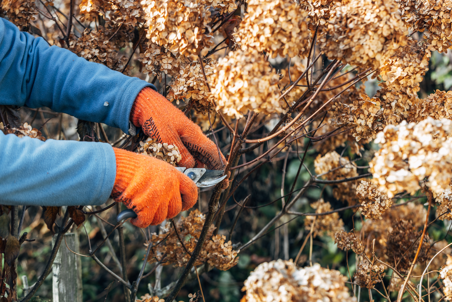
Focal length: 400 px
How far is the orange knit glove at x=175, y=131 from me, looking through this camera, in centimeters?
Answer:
70.0 centimeters
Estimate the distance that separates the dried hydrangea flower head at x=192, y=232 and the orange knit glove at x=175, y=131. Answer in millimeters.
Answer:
203 millimeters
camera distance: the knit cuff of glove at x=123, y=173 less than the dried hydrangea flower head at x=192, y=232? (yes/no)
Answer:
yes
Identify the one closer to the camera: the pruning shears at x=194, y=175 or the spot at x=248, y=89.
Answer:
the spot at x=248, y=89
